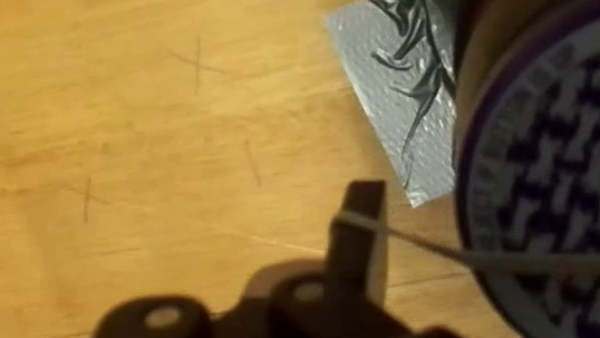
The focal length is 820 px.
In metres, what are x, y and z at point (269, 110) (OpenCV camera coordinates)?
(-0.009, -0.019, 0.272)

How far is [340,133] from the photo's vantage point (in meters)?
0.269

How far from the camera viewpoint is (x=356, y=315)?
0.113 metres

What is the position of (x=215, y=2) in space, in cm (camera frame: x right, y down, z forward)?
(-2.6, -5.2, 26.0)

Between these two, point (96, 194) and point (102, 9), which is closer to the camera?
point (102, 9)

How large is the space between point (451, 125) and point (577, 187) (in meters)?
0.147

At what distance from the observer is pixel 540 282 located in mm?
117

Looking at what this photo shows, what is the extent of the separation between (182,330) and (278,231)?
18.0 cm

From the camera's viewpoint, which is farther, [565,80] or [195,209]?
[195,209]

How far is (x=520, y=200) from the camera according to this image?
0.369 ft

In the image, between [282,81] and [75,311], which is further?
[75,311]

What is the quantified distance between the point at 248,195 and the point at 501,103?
18.7 centimetres

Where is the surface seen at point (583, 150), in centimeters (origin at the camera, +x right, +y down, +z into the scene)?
(3.8, -0.2, 10.7)

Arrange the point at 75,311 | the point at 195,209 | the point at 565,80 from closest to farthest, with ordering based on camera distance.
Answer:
the point at 565,80
the point at 195,209
the point at 75,311

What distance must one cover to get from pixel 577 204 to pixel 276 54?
164mm

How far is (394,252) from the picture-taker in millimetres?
284

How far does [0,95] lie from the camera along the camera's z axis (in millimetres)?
294

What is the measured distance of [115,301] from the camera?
1.051 ft

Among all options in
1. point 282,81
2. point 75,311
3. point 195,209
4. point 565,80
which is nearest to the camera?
point 565,80

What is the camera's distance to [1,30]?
28.3 centimetres

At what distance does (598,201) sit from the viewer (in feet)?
0.361

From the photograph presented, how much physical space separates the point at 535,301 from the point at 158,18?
181 millimetres
